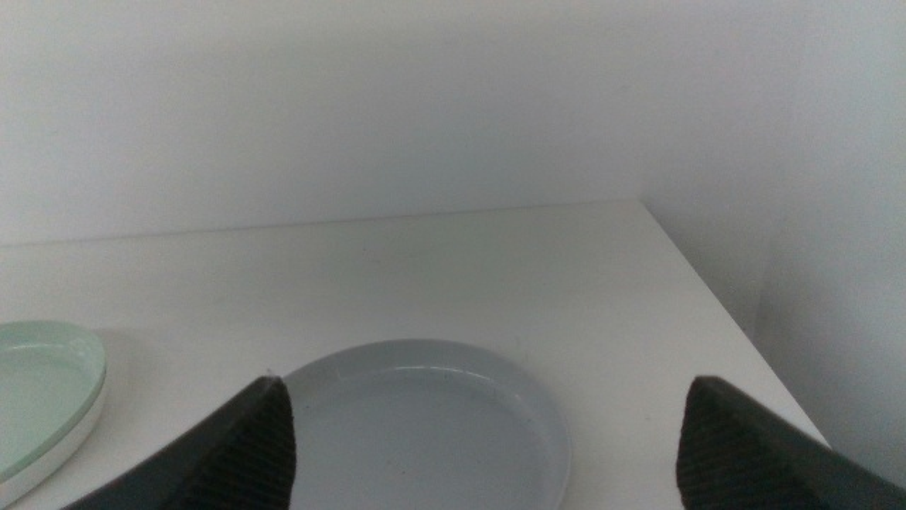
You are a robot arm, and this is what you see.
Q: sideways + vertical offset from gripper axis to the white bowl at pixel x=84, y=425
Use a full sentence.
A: The end effector points straight at the white bowl at pixel x=84, y=425 after shifting 0.225 meters left and 0.156 meters down.
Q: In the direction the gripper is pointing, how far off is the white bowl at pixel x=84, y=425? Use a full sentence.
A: The approach-axis offset between the TCP and the white bowl at pixel x=84, y=425 is 0.220 meters.
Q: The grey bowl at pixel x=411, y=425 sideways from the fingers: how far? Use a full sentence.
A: Lining my fingers up with the grey bowl at pixel x=411, y=425 takes a sideways move of 0.032 meters left.
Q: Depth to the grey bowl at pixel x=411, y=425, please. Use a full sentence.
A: Seen from the camera, the grey bowl at pixel x=411, y=425 lies at a depth of 0.371 meters.
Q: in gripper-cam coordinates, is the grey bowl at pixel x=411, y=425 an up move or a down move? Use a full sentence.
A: Pointing the TCP at the grey bowl at pixel x=411, y=425 means moving it in the image down.
